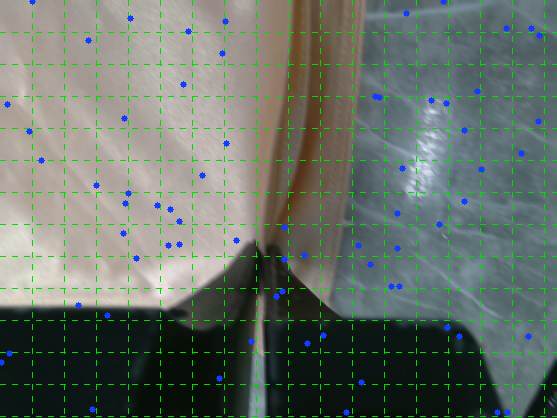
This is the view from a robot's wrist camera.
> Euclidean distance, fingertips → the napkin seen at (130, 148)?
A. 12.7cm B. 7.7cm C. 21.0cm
B
